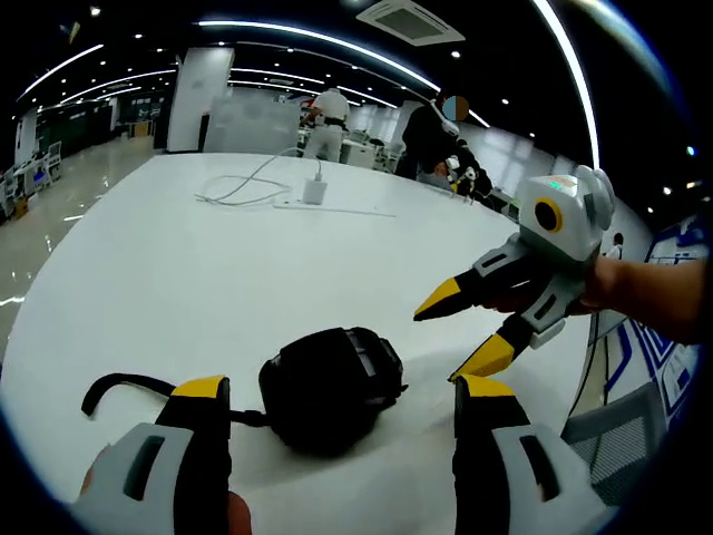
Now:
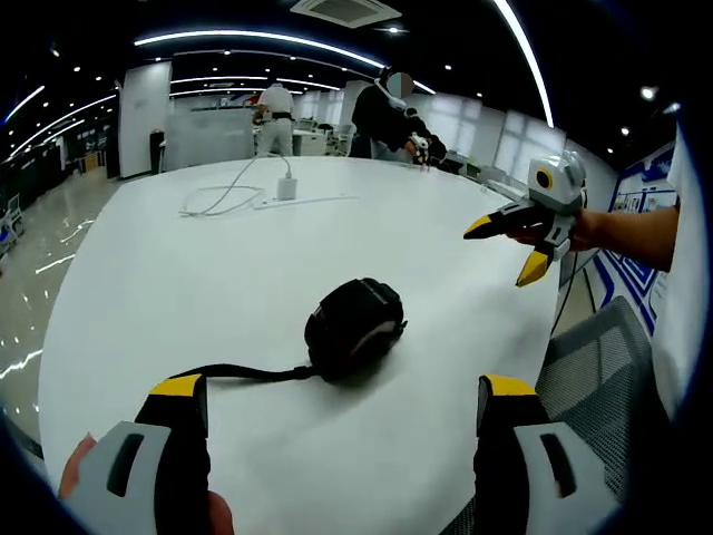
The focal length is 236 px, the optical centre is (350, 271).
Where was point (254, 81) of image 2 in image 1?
[314, 85]
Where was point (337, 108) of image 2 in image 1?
[391, 126]
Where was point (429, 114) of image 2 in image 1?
[480, 147]
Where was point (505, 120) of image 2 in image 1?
[553, 165]
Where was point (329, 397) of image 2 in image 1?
[278, 456]
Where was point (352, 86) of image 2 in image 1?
[409, 106]
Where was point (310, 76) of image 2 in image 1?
[369, 89]
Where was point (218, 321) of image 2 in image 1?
[185, 325]
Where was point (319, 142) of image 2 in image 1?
[367, 155]
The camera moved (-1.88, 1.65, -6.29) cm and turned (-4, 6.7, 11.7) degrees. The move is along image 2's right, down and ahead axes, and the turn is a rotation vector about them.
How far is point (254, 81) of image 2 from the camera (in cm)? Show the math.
Match in image 1: (314, 85)
Lens distortion: too large to triangulate
Estimated depth ≈ 428.3 cm
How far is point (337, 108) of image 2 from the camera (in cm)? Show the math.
Match in image 1: (391, 126)
Lens distortion: too large to triangulate
Estimated depth ≈ 533.8 cm
